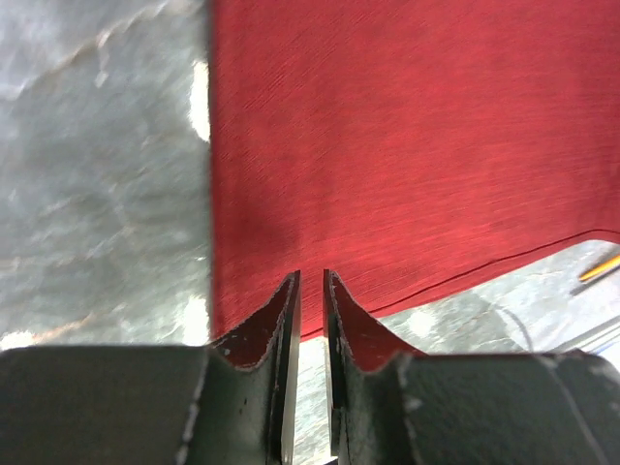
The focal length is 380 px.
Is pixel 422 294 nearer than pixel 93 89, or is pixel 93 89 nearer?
pixel 93 89

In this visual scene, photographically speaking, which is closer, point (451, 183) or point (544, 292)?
point (451, 183)

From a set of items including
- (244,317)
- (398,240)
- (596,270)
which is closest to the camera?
(244,317)

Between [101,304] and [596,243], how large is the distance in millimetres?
413

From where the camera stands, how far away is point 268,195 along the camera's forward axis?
14.2 centimetres

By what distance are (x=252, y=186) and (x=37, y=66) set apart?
6.8 centimetres

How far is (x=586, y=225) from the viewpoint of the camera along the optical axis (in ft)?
1.033

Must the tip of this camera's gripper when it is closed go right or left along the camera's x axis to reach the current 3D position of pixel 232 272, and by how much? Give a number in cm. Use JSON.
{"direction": "left", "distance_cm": 3.2}

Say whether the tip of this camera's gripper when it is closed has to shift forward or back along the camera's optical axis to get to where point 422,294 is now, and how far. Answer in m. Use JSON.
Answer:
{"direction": "forward", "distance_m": 0.081}

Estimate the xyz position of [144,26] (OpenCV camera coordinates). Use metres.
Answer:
(-0.044, -0.054, 0.097)

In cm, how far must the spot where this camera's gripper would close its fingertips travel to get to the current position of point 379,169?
5.7

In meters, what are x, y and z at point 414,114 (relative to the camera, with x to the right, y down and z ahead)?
(0.041, -0.050, 0.159)

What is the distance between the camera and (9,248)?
10.7 centimetres

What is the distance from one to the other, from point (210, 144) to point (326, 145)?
0.145 feet

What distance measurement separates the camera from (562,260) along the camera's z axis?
13.21 inches

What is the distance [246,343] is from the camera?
0.082 meters

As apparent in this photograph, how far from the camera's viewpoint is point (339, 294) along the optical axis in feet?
0.401

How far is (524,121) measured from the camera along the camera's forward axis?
0.661ft

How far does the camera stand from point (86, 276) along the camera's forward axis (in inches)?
4.81

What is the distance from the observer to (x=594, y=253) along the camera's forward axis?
370 mm

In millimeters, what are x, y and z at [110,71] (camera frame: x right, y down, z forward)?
(-54, -43, 99)

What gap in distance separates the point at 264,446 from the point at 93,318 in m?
0.091

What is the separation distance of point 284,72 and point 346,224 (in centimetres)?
7.2

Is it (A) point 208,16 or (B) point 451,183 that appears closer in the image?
(A) point 208,16

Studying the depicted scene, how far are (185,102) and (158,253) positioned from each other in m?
0.052

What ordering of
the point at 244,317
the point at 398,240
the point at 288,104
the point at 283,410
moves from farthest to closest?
the point at 398,240 > the point at 244,317 > the point at 288,104 > the point at 283,410

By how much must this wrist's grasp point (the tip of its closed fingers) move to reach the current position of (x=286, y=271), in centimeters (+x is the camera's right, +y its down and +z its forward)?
(-1.1, -0.2, 1.6)
